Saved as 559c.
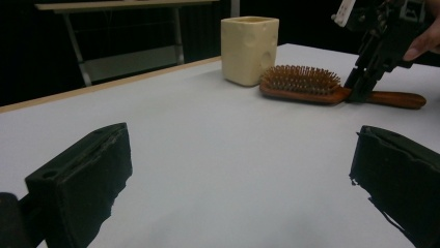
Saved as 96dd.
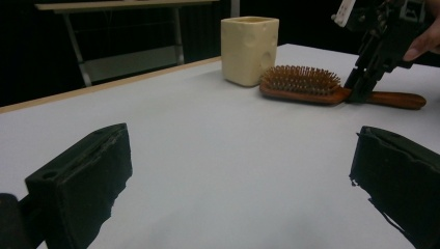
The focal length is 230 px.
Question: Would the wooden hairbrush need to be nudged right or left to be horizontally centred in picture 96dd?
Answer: left

